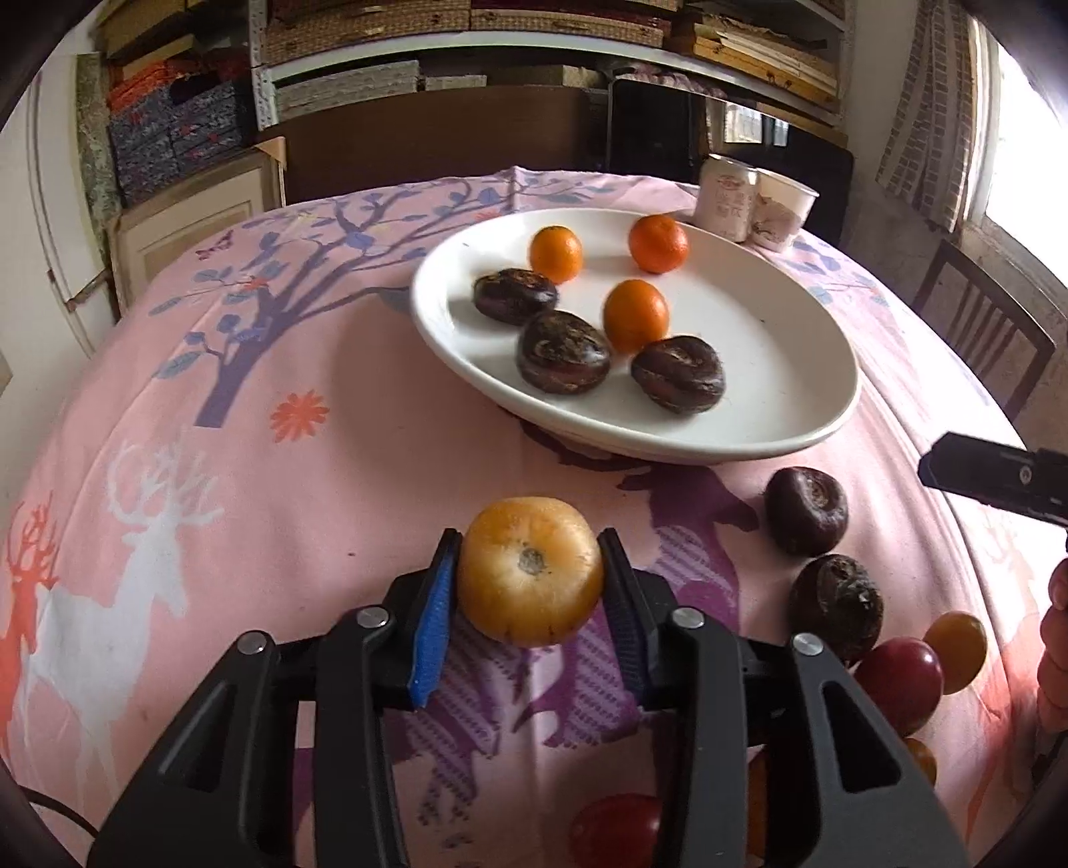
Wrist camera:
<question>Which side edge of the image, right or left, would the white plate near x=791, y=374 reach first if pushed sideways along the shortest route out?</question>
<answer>right</answer>
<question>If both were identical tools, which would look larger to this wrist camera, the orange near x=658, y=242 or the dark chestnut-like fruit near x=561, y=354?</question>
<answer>the dark chestnut-like fruit</answer>
